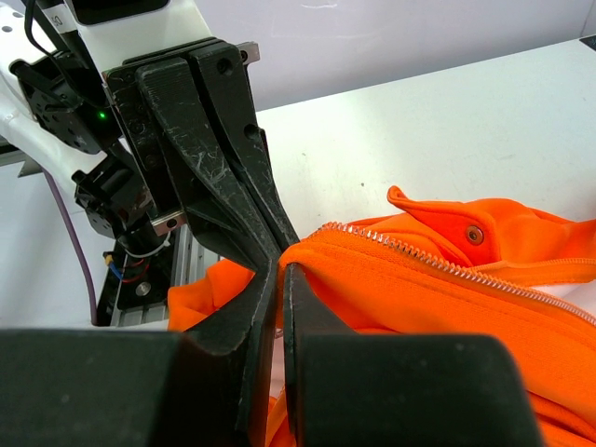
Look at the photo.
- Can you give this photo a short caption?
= Robot grippers handle a bright orange zippered garment on a white table.
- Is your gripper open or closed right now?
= My gripper looks closed, with its fingers together at the edge of the fabric.
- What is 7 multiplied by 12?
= 84
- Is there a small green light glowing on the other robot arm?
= Yes, a small green light is lit on the arm at the left.
- Let me know the depth of point (432, 39). In cm, please. Number only.
= 65.5
- For this image, determine the depth of the small snap button at (475, 234). In cm, please. Number only.
= 25.2
